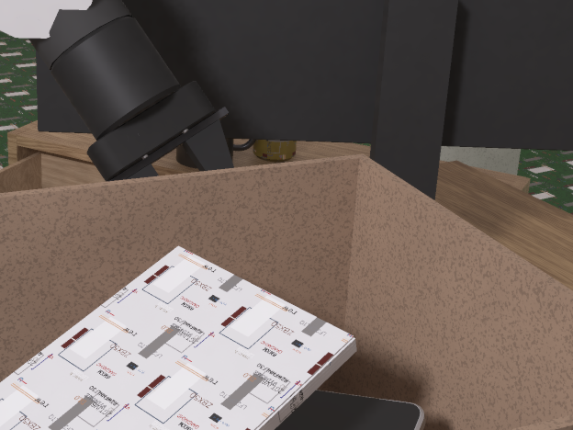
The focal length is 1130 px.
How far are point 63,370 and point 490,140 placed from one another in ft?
1.700

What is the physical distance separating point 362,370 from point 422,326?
0.088m

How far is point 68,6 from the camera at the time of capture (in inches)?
29.80

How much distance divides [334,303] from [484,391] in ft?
0.503

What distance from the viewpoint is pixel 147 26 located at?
2.979 ft

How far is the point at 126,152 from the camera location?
76.9cm

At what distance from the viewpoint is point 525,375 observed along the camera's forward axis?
1.878ft

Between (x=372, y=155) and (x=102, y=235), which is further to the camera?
(x=372, y=155)

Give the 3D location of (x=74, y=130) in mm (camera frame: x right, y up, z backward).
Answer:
(-176, 70, -938)

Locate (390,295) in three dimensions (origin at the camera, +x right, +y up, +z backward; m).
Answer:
(0.064, -0.049, -0.687)

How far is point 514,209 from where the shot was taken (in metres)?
1.243

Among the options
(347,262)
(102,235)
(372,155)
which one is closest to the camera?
(102,235)

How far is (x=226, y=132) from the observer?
94.7cm

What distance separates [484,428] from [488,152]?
2.367 metres

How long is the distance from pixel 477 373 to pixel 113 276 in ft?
0.705

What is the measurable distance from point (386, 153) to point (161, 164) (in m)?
0.801

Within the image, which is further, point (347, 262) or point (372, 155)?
point (372, 155)

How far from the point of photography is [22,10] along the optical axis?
0.754m

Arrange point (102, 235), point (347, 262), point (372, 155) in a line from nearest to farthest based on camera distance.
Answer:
point (102, 235)
point (347, 262)
point (372, 155)

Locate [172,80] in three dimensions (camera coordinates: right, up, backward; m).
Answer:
(-0.079, 0.093, -0.781)

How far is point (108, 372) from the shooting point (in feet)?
1.805

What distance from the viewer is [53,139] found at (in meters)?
1.767
